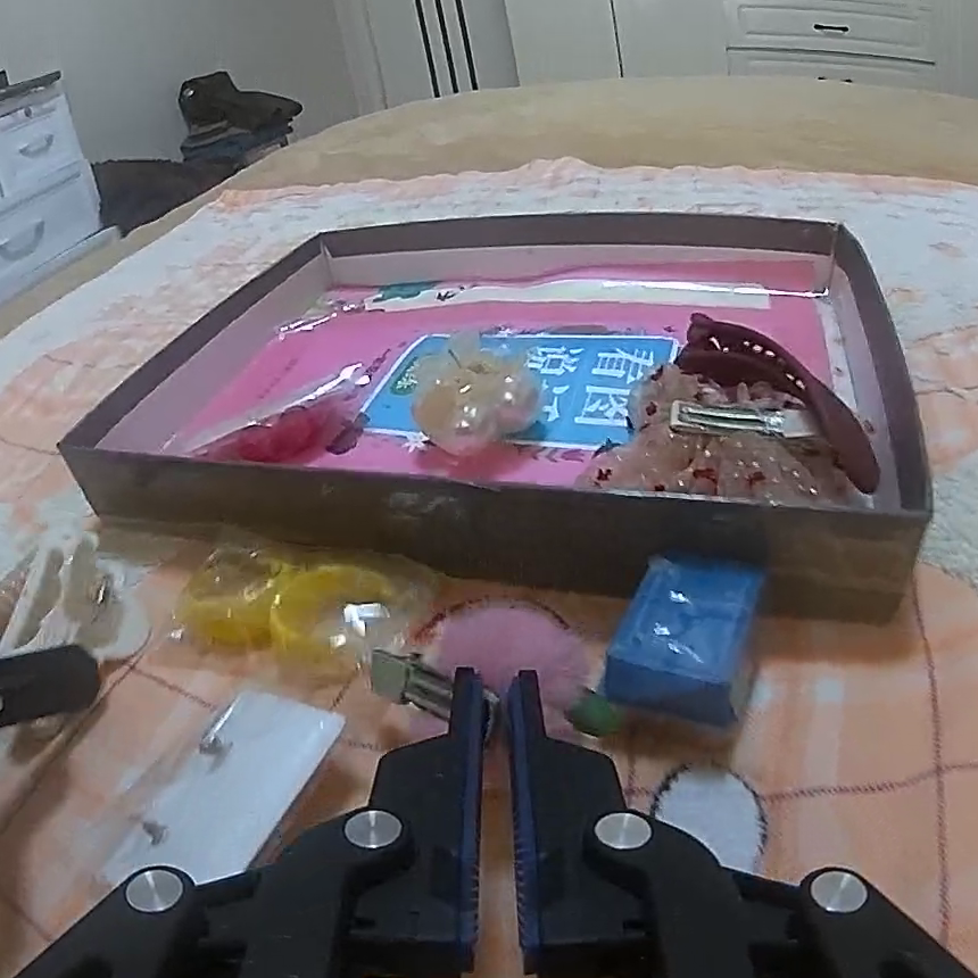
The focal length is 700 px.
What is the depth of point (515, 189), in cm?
53.3
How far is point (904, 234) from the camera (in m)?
0.361
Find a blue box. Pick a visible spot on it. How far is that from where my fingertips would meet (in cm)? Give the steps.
Where the fingertips would meet: pixel (499, 712), depth ≈ 12.9 cm
Blue box: pixel (680, 641), depth ≈ 14.6 cm
Forward = object depth - fingertip depth = 14.6 - 12.9 = 1.7 cm
Right of the fingertips ≈ 3.9 cm
Down from the fingertips ≈ -1.0 cm
Distance = √(forward² + right² + down²) = √(1.7² + 3.9² + (-1.0)²) = 4.4 cm
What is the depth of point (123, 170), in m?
1.469
